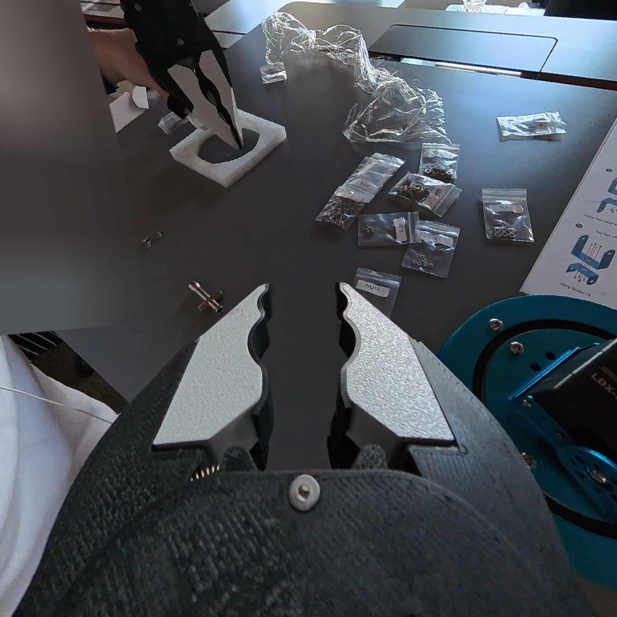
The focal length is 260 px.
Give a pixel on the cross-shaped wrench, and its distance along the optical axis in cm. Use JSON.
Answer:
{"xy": [206, 299], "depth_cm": 25.2}

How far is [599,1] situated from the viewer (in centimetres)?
88.1

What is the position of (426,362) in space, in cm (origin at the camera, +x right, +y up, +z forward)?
(3.8, -1.7, 8.4)

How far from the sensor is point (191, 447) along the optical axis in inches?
2.44

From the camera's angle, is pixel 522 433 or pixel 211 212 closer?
pixel 522 433

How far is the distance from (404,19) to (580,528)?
0.702 m

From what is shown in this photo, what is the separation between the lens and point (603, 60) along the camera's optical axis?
344mm

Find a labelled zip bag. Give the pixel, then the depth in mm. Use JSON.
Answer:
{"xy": [377, 289], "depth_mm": 243}

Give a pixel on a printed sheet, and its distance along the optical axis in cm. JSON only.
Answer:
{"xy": [579, 216], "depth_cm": 24.6}

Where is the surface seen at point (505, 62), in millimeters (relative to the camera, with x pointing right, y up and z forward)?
(278, 346, 371)

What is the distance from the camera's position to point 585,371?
0.336 feet

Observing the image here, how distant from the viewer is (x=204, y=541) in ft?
0.145

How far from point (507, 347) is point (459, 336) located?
23mm

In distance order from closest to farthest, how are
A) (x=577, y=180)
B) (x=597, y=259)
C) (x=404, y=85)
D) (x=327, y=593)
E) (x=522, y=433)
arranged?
(x=327, y=593) → (x=522, y=433) → (x=597, y=259) → (x=577, y=180) → (x=404, y=85)

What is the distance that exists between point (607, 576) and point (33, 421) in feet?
1.119

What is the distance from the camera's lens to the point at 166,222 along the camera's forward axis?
0.321 metres

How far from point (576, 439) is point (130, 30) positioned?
52.2cm

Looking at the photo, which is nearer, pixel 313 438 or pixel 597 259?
pixel 313 438

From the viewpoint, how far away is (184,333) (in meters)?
0.250

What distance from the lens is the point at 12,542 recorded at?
0.168 meters
